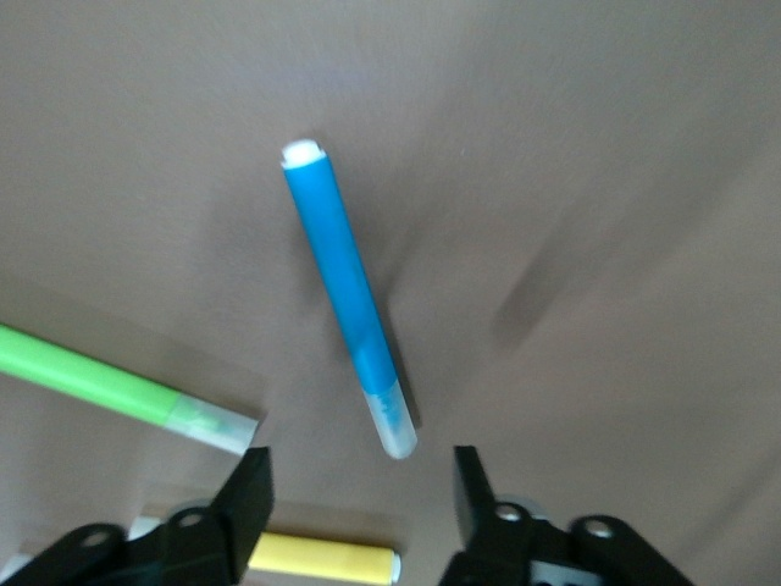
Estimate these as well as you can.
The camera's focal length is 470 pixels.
In top-left-origin pixel coordinates, would checking whether the y of the yellow marker at (x=286, y=554) is below the y of the blue marker at (x=308, y=167) numerically return true?
1: yes
2: no

2

If the camera were rotated 180 degrees about its viewing axis, would the yellow marker at (x=286, y=554) appear to the left of the gripper?
1: no
2: yes

1

